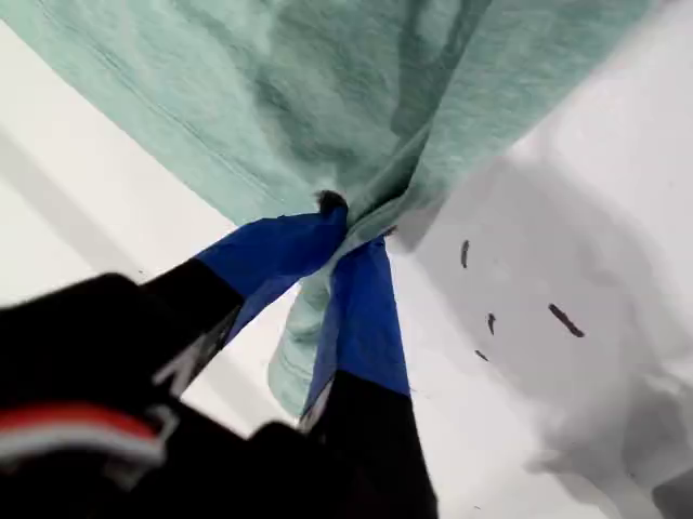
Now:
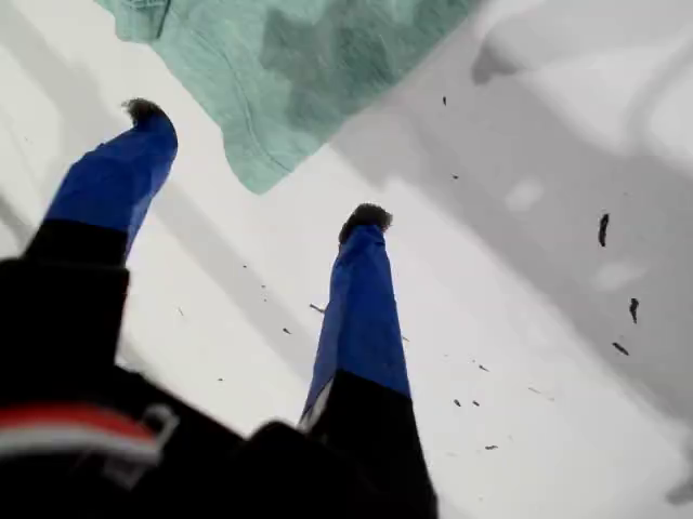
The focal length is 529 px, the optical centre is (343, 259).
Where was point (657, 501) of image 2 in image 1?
[516, 467]
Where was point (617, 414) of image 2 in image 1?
[479, 396]
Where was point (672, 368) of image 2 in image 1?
[519, 357]
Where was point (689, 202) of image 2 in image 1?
[522, 220]
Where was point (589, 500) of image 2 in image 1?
[462, 467]
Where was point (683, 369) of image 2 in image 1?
[528, 358]
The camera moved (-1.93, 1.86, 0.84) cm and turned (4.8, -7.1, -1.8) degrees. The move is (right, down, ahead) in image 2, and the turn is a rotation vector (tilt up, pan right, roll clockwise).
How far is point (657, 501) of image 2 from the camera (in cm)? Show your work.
In image 1: (516, 467)
Lens distortion: small
With the camera's turn undone = (516, 467) rotated by (-4.8, 7.1, 1.8) degrees = (593, 539)
Shift in x = 593 - 657 = -64 px
Pixels from centre = 593 - 343 = 250 px
Depth = (focal length * move right - pixels from centre * move ahead) / shift = (529 * (-1.93) - 250 * 0.84) / (-64) = (-1020.97 - 210) / (-64) = -1230.97 / (-64) = 19.2 cm
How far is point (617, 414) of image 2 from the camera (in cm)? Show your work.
In image 1: (479, 396)
Lens distortion: small
With the camera's turn undone = (479, 396) rotated by (-4.8, 7.1, 1.8) degrees = (551, 457)
Shift in x = 551 - 617 = -66 px
Pixels from centre = 551 - 343 = 208 px
Depth = (focal length * move right - pixels from centre * move ahead) / shift = (529 * (-1.93) - 208 * 0.84) / (-66) = (-1020.97 - 174.72) / (-66) = -1195.69 / (-66) = 18.1 cm
